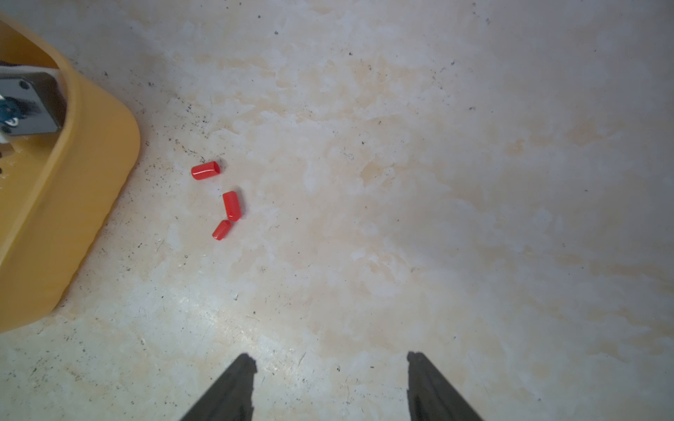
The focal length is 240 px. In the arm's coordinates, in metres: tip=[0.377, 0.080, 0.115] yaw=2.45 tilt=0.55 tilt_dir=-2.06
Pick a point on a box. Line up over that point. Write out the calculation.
Box: at (54, 218)
Going straight down, the gripper lands at: (349, 294)
Offset right in the picture ≈ -0.213 m
Offset up in the picture ≈ 0.058 m
Picture right, in the arm's axes = (cos(yaw), sin(yaw)) = (cos(2.45), sin(2.45)) = (-0.770, 0.638)
Picture up, in the arm's axes = (-sin(yaw), cos(yaw)) = (-0.638, -0.770)
Move = offset right × picture right + offset up × picture up = -0.213 × (-0.770, 0.638) + 0.058 × (-0.638, -0.770) = (0.127, -0.181) m
Goal = tip + move = (0.377, 0.080) + (0.127, -0.181) = (0.504, -0.101) m
Distance to move = √(0.127² + (-0.181)²) = 0.221 m
Lined up to begin with (within 0.02 m)? 0.221 ≥ 0.02, so no
